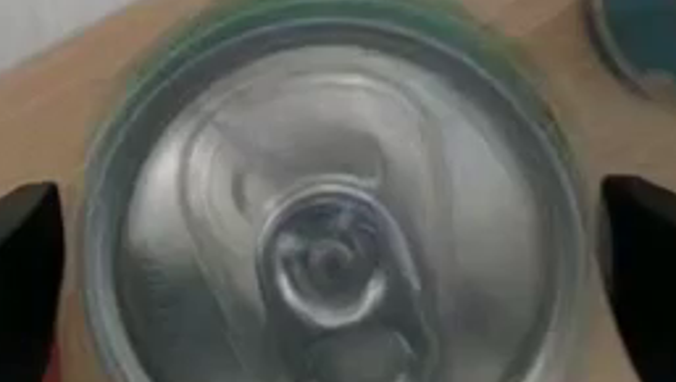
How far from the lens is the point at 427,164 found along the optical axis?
0.311ft

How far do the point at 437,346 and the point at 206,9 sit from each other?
0.449ft

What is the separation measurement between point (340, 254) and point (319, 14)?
27 millimetres

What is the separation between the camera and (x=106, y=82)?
0.213m

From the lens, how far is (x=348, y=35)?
94mm

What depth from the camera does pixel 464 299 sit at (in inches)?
3.80

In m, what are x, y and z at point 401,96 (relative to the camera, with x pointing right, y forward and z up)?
(0.007, 0.094, 0.010)

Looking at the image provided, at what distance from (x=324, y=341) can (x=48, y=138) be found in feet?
0.465

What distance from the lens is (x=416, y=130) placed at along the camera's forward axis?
9.4 cm

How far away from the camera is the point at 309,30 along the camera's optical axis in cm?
9.4

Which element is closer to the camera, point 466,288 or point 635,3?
point 466,288

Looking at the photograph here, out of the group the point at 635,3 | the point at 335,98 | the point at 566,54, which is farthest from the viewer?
the point at 566,54

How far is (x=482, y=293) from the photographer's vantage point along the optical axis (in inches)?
3.81

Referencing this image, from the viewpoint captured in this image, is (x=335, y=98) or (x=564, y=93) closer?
(x=335, y=98)

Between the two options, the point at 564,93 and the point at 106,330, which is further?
the point at 564,93

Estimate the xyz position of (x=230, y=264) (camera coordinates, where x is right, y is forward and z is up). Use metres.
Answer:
(-0.012, 0.096, -0.008)

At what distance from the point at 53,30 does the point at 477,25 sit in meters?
0.131

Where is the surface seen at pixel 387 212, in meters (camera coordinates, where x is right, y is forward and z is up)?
(0.005, 0.095, -0.002)

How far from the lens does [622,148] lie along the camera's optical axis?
217 millimetres

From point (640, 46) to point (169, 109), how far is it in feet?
0.403

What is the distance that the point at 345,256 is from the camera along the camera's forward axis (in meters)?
0.095

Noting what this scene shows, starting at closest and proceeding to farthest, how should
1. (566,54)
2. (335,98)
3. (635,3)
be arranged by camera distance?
(335,98) < (635,3) < (566,54)
